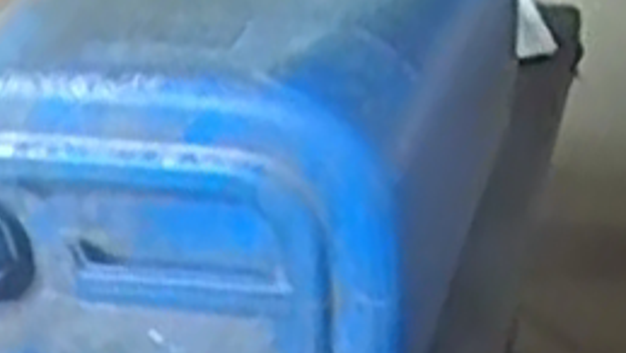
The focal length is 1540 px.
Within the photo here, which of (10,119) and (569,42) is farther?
(569,42)

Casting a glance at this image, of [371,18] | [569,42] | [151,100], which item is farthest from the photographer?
[569,42]

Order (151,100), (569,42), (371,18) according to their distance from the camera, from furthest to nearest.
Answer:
(569,42), (371,18), (151,100)

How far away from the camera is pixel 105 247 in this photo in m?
0.85

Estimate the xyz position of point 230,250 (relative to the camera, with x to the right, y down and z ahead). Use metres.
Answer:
(-0.044, 0.039, 0.821)

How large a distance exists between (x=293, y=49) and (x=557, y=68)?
0.68 meters

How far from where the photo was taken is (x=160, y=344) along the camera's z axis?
2.804 feet

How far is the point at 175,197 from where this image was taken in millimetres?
801

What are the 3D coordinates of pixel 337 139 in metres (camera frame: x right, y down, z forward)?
(0.012, -0.019, 0.762)

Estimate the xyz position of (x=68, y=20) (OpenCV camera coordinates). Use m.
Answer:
(-0.135, -0.086, 0.842)

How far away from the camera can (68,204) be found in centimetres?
85.3

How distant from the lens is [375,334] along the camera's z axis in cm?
81.2

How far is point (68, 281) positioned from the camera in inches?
34.04

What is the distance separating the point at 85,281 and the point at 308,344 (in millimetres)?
140

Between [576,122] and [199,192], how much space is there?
6.146 ft

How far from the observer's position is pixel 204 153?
30.37 inches

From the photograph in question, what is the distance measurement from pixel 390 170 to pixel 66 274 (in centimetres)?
20.6

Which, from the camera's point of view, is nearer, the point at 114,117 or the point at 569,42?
the point at 114,117

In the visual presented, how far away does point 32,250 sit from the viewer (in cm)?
86.9

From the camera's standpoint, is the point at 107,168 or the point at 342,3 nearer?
the point at 107,168

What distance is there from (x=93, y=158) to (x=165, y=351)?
0.13m

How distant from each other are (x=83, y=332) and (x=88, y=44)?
172 millimetres

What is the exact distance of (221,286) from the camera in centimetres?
82.7
